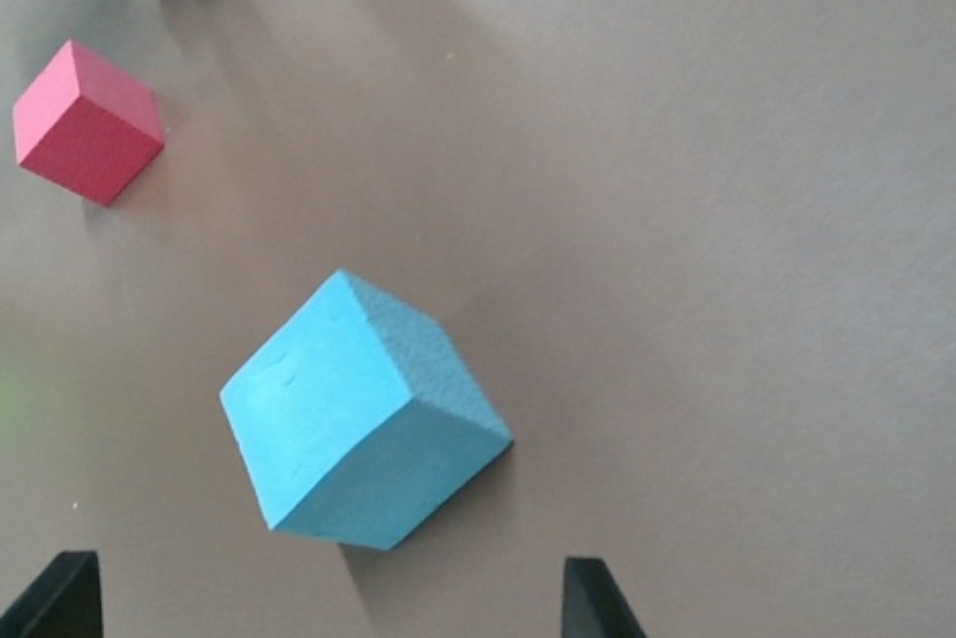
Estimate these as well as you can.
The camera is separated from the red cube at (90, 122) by 44.3cm.
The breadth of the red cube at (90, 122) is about 8.3cm.
